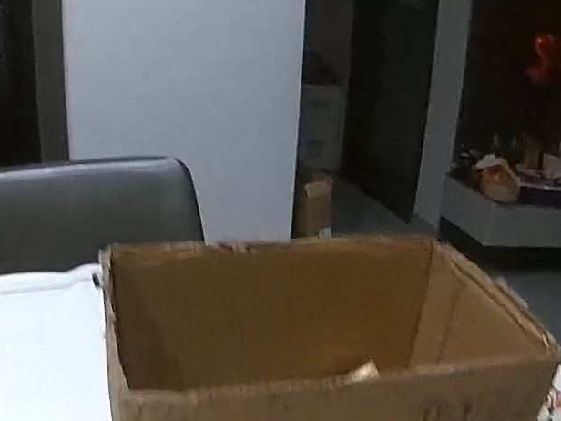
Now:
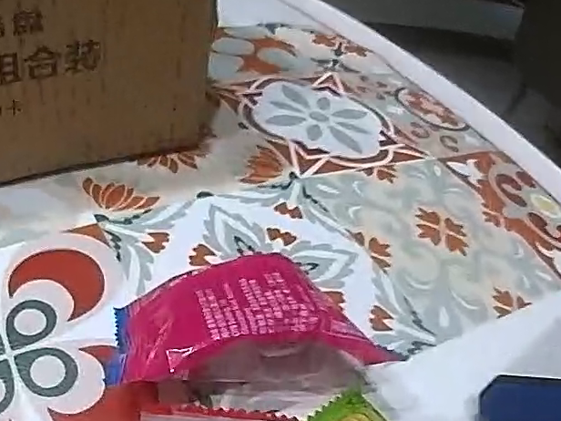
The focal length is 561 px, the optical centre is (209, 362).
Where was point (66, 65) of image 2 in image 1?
out of view
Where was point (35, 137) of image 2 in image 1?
out of view
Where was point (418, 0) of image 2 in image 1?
out of view
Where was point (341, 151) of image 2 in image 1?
out of view
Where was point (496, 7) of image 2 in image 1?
out of view
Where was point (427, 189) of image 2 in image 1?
out of view
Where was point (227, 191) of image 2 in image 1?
out of view
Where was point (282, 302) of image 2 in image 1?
out of view
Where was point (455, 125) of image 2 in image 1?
out of view
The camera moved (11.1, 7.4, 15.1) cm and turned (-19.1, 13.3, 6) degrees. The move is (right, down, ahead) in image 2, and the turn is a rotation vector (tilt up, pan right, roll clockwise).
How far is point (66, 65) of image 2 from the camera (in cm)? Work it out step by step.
Match in image 1: out of view, so can't triangulate
Depth ≈ 18.1 cm
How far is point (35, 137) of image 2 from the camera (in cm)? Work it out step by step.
Match in image 1: out of view, so can't triangulate
Depth ≈ 20.2 cm
